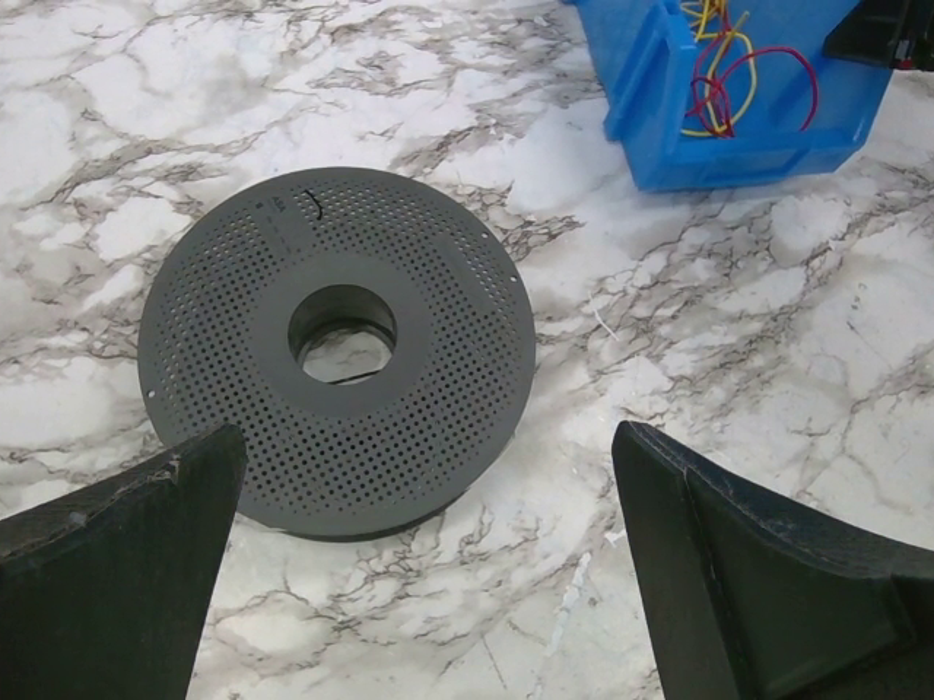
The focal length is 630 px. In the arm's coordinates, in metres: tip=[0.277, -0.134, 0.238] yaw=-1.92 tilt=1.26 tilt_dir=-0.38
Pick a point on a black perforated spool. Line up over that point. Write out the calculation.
Black perforated spool: pixel (342, 239)
Where the gripper would land: (407, 525)
Gap right in the image ≈ -0.039 m
Gap up in the image ≈ 0.148 m
Image right, in the arm's axes = (cos(yaw), sin(yaw)) = (cos(-1.92), sin(-1.92)) = (-0.342, -0.940)
Image up, in the arm's axes = (-sin(yaw), cos(yaw)) = (0.940, -0.342)
Move = gap right × image right + gap up × image up = -0.039 × (-0.342, -0.940) + 0.148 × (0.940, -0.342) = (0.152, -0.014) m
New position = tip + move = (0.277, -0.134) + (0.152, -0.014) = (0.429, -0.148) m
Distance to move = √(0.152² + (-0.014)²) = 0.153 m
Lined up before the move (within 0.02 m)? 0.153 ≥ 0.02, so no
